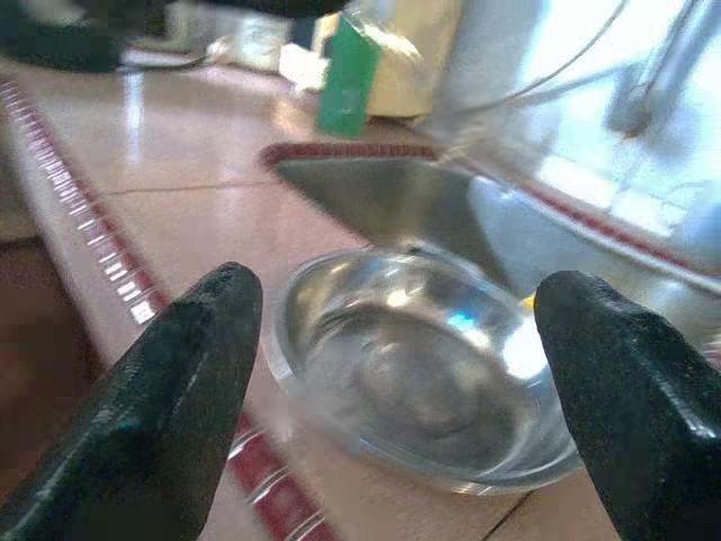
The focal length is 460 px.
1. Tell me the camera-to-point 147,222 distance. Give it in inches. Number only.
11.5
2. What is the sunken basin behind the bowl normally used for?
Washing dishes
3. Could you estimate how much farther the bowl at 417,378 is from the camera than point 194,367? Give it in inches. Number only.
6.4
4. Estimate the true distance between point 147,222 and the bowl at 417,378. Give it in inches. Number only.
7.8
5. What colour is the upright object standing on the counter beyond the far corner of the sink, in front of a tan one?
It is green.
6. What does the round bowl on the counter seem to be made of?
The bowl seems to be made of shiny metal, probably stainless steel.
